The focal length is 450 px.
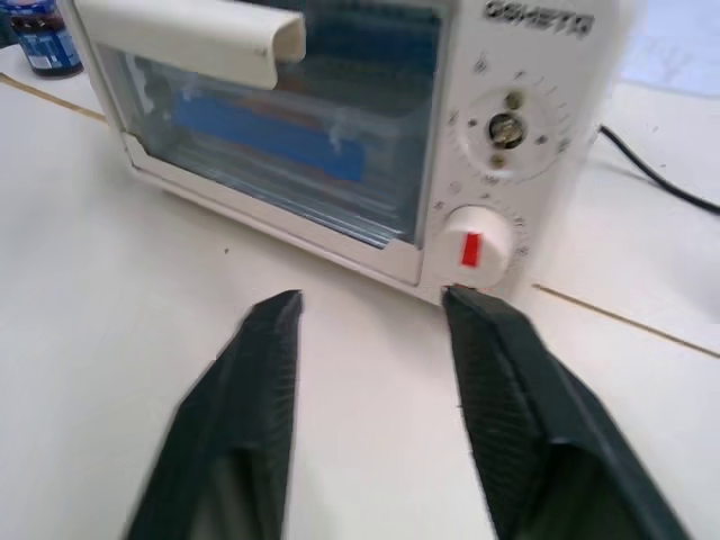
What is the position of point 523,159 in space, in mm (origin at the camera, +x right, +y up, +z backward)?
(71, 45, -185)

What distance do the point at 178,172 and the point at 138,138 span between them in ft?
0.139

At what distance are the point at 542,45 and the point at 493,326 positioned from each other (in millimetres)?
129

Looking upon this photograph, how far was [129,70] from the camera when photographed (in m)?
0.309

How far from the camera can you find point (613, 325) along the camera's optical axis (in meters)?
0.271

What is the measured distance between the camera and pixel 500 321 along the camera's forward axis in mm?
75

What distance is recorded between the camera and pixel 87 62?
299mm

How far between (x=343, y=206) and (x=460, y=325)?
19.9 cm

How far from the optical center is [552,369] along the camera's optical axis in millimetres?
65

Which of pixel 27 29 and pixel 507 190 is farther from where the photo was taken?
pixel 27 29

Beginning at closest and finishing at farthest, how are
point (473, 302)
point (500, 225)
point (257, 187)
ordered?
point (473, 302) < point (500, 225) < point (257, 187)

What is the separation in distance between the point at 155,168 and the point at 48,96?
309 mm

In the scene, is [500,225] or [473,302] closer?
[473,302]

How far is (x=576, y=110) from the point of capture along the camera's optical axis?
0.164m

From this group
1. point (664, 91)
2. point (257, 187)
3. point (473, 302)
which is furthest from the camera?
point (664, 91)

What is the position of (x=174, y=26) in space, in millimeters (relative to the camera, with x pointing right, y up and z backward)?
(-82, 111, -202)

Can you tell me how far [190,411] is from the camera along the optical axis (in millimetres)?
63

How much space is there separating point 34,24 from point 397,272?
52.2 cm

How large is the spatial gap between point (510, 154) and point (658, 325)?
0.167 meters

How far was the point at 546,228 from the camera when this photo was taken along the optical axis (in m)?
0.201

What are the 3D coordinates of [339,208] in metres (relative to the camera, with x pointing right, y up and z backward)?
(-0.009, 0.038, -0.282)

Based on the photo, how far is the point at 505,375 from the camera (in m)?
0.066

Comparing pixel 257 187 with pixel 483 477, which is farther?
pixel 257 187
